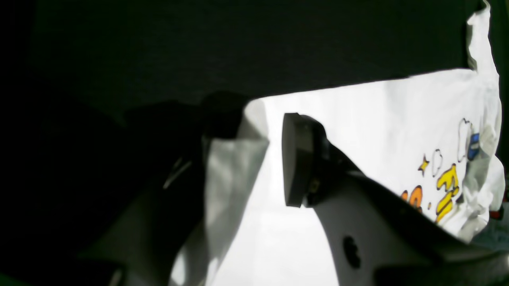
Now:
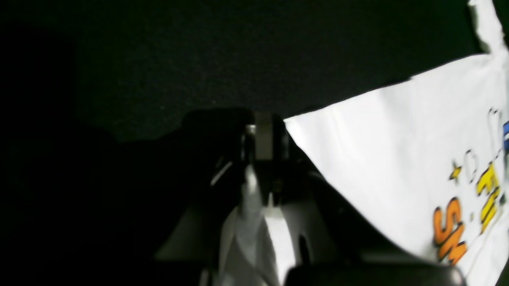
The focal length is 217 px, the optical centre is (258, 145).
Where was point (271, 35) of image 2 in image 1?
[300, 15]
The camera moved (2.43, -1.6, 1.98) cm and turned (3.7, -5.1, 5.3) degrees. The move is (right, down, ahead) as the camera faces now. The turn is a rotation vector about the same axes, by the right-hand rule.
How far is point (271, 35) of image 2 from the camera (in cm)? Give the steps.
In image 1: (300, 15)
Lens distortion: small
Corrected for the turn = (300, 15) rotated by (-3.7, 5.1, -5.3) degrees = (307, 27)
Disparity in x = 307 - 271 = 36 px
Pixels from centre = 307 - 258 = 49 px
Depth = (focal length * move right - pixels from centre * move ahead) / disparity = (217 * 2.43 - 49 * 1.98) / 36 = (527.31 - 97.02) / 36 = 430.29 / 36 = 12.0 cm
